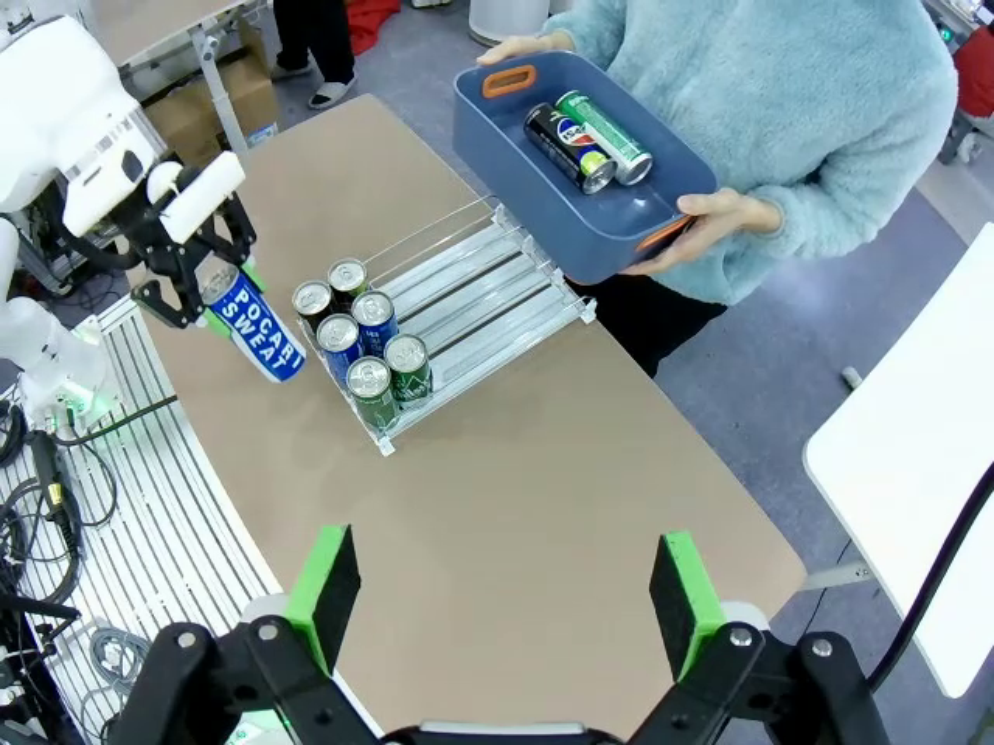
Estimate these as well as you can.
1. If a laser pointer's dot moved from the dark can at <561, 138> to the green can at <367, 379> on a screen displaying this picture, would it travel left or right? Format: JSON
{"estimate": "left"}
2. If this photo were flipped vertically, which side of the dark can at <561, 138> would the blue can at <229, 294> appear on, left or right? Format: JSON
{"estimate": "left"}
3. Which side of the frame, left or right, is free of the blue can at <229, 294>? Format: JSON
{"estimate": "right"}
